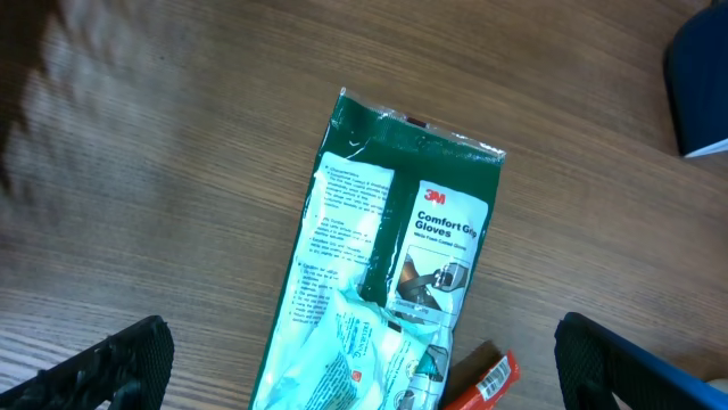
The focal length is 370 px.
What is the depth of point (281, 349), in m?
0.23
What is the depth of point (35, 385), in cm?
6.1
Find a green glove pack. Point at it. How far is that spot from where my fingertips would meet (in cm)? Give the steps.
Where the fingertips would meet: pixel (362, 336), depth ≈ 9.5 cm
Green glove pack: pixel (393, 297), depth ≈ 25.4 cm
Ahead = object depth - fingertip depth = 25.4 - 9.5 = 15.9 cm
Right of the fingertips ≈ 2.0 cm
Down from the fingertips ≈ 3.0 cm
Total distance = √(ahead² + right² + down²) = √(15.9² + 2.0² + 3.0²) = 16.3 cm
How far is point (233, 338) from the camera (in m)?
0.24
